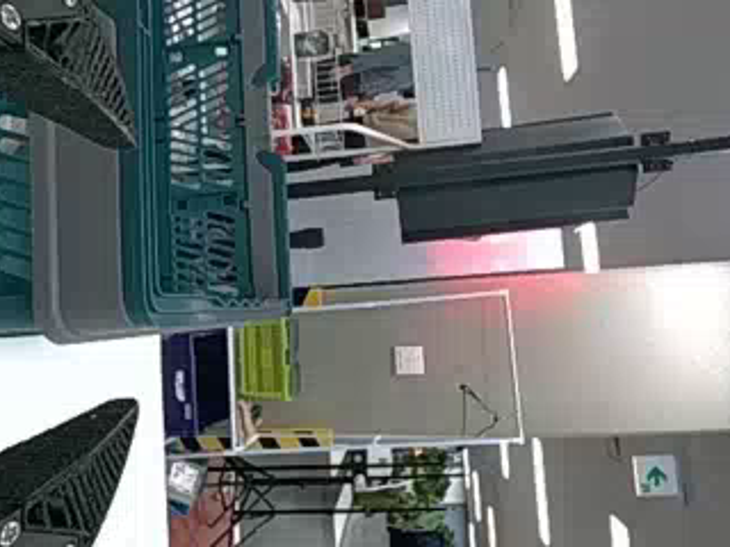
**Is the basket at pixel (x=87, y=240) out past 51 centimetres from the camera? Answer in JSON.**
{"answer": false}

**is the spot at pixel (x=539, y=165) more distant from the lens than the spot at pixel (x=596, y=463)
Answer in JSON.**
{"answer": false}

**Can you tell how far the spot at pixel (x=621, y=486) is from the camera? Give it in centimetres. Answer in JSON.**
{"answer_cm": 320}

